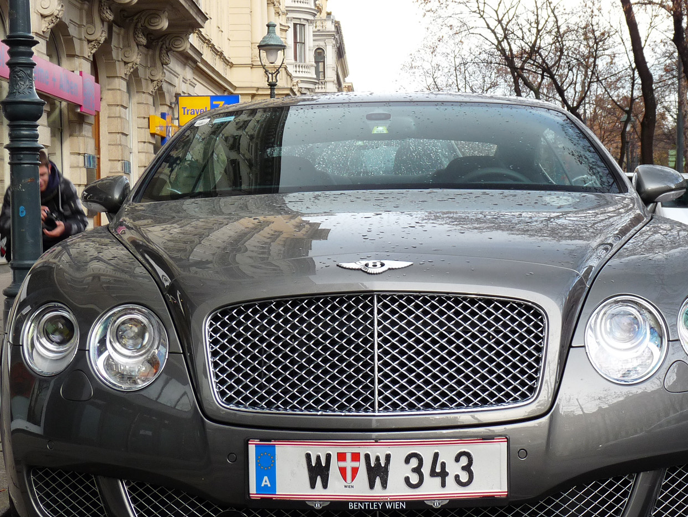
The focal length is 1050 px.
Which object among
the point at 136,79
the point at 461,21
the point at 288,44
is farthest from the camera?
the point at 288,44

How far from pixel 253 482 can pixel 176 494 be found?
0.23 metres

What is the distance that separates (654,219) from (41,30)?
15775 millimetres

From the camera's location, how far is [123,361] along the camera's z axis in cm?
263

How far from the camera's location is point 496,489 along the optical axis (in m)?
2.43

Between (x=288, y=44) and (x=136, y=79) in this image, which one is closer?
(x=136, y=79)

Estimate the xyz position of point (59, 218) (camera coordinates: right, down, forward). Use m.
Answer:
(-2.32, -0.32, 8.61)

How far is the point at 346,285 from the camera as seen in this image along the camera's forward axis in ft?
8.30

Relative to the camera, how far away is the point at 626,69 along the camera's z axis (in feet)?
157

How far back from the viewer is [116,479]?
258 centimetres

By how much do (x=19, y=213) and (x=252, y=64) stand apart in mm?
39202

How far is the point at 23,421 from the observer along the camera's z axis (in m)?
2.70

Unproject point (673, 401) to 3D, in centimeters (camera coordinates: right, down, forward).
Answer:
(80, 35, 251)

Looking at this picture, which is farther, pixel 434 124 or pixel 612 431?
pixel 434 124

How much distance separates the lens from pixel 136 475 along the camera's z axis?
255 cm

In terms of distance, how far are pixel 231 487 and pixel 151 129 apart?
2230 cm

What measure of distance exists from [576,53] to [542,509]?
4296 cm

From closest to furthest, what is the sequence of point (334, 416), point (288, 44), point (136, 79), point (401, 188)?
point (334, 416) → point (401, 188) → point (136, 79) → point (288, 44)

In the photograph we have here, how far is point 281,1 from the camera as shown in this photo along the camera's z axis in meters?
55.7

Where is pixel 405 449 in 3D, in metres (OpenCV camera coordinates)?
(0.14, 0.44, 2.41)

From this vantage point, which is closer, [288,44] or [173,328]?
[173,328]

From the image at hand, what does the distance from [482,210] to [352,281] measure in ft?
2.76

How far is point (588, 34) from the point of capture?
4038 centimetres
